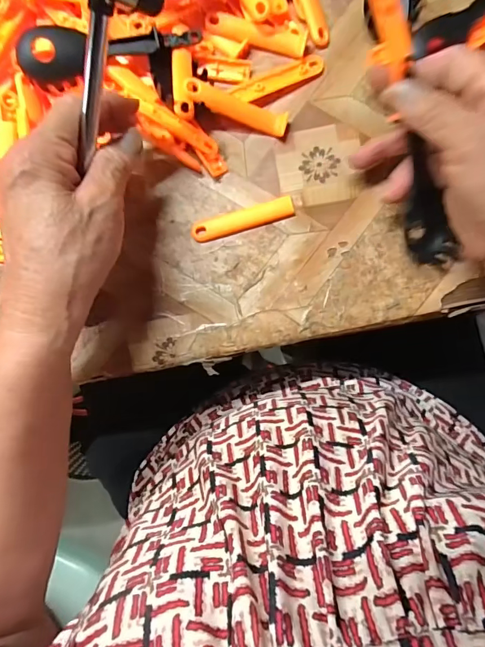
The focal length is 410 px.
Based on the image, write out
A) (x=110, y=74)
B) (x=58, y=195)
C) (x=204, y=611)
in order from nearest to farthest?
(x=204, y=611) < (x=58, y=195) < (x=110, y=74)

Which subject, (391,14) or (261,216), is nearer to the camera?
(391,14)

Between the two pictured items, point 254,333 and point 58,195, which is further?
point 254,333

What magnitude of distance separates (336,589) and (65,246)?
20.8 centimetres

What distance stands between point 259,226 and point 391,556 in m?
0.218

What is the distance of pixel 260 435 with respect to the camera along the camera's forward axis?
0.941 feet

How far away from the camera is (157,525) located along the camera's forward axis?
10.02 inches

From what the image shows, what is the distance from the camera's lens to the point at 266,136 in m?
0.301

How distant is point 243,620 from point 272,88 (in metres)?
0.322

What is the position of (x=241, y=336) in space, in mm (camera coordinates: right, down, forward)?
(-1, 10, 297)

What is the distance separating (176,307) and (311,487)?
0.153 meters

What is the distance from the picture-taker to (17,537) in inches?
9.02

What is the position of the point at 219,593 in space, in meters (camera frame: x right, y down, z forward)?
(-0.011, 0.125, 0.188)

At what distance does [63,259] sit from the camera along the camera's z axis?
0.689 ft

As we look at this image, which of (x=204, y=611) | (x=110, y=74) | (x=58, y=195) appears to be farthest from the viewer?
(x=110, y=74)

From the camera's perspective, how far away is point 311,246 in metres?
0.298

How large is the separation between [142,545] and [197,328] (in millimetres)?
141

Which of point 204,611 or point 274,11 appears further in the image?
point 274,11

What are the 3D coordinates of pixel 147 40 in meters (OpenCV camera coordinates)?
(-0.067, -0.201, 0.288)

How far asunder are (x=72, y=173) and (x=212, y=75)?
0.144m

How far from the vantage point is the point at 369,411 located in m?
0.314

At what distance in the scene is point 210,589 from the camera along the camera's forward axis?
0.189 metres

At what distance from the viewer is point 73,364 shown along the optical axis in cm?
29.8
